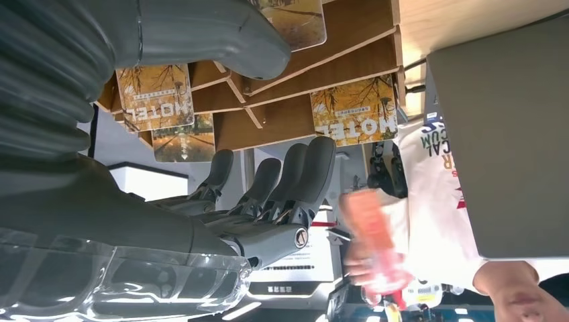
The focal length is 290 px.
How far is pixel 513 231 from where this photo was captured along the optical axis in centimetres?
22.3

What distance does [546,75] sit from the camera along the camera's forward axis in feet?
0.92

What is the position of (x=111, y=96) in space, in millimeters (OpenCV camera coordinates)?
(-128, -51, 213)

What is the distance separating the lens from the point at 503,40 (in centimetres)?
32.1

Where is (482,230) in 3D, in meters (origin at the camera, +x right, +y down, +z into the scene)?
(0.161, 0.053, 0.233)

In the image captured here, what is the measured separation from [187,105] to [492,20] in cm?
33.1

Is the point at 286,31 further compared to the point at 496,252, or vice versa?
the point at 496,252

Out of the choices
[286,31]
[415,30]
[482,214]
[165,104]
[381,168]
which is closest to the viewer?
[286,31]

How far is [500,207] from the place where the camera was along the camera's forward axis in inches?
9.32

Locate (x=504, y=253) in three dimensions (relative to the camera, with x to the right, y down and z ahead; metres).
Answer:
(0.168, 0.067, 0.217)

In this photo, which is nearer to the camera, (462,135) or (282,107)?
(282,107)

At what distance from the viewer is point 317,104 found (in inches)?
7.88

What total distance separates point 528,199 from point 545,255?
0.149 ft

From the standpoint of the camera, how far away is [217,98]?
0.653 ft

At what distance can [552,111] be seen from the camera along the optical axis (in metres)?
0.26

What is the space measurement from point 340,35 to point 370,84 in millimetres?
40

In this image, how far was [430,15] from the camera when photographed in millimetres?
294

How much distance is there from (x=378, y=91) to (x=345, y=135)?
0.03m

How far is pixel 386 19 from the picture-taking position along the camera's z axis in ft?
0.50

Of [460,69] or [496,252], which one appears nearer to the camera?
[496,252]

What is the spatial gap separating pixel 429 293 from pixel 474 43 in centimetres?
188.2

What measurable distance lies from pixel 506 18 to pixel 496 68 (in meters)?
0.05

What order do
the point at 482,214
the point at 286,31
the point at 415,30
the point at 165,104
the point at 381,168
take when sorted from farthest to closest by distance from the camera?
the point at 381,168 → the point at 415,30 → the point at 482,214 → the point at 165,104 → the point at 286,31
